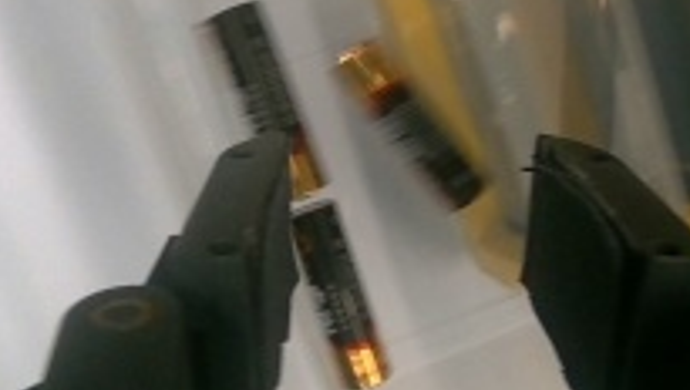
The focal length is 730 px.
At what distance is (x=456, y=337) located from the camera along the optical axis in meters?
0.335

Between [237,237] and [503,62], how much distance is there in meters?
0.139

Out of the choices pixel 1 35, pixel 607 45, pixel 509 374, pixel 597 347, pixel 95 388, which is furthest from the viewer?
pixel 509 374

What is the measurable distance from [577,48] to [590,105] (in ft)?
0.054

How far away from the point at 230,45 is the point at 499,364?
22.4 centimetres

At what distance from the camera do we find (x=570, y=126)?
0.205 m

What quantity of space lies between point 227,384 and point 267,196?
2.4cm

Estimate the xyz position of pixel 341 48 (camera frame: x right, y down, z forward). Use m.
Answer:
(-0.001, -0.062, 0.309)

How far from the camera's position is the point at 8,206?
0.960 ft

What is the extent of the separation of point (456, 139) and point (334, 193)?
58 mm

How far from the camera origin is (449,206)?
315 millimetres

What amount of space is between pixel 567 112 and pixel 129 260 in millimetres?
188

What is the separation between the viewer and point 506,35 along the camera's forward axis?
19.9 cm

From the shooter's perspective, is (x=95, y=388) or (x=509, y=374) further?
(x=509, y=374)

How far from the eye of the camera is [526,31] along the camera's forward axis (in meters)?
0.199

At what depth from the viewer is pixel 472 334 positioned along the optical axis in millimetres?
337

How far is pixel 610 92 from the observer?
8.09 inches

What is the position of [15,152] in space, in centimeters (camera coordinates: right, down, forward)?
(-13.1, -1.7, 29.0)

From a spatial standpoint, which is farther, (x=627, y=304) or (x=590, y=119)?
(x=590, y=119)

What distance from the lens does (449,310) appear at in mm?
333

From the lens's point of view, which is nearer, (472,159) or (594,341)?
(594,341)

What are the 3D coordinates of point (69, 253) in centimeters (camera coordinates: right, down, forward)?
(-11.2, 2.4, 29.9)

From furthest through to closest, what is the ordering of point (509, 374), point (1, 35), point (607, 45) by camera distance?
point (509, 374), point (1, 35), point (607, 45)
